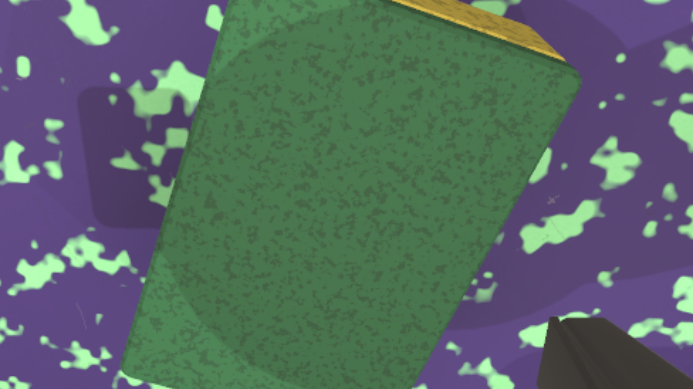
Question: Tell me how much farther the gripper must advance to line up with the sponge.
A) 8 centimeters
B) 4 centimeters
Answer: B) 4 centimeters

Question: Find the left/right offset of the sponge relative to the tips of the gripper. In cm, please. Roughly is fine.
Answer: 2 centimeters right

